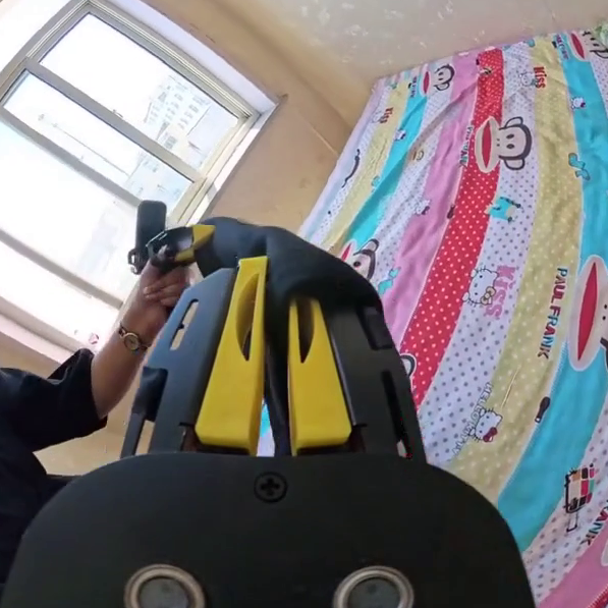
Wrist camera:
Distance of the spot at pixel column 52, row 232 from the lens? Answer in a sentence.
Answer:
I'd estimate 43.1 in.
Check: the spot at pixel column 41, row 120 nearer than 20 in to camera? Answer yes or no.
Answer:
No
How far away does the spot at pixel column 63, row 156 sit from the point where this was shot? Answer in a sentence.
Answer:
The depth is 39.5 in.
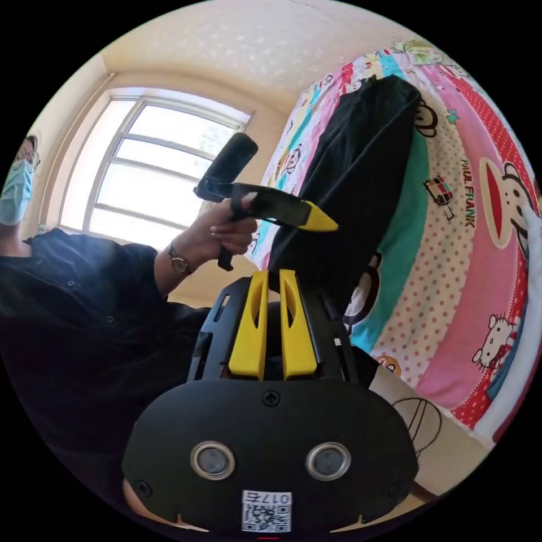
Distance of the spot at pixel column 196, row 174 from the lens? Answer in a sentence.
Answer:
I'd estimate 57.1 in.
Check: the spot at pixel column 234, row 384 nearer than 0.9 in to camera? Answer yes or no.
Answer:
No
How far away does the spot at pixel column 303, row 368 sit from the point where this was shot? Answer in a sentence.
Answer:
The depth is 2.4 in.
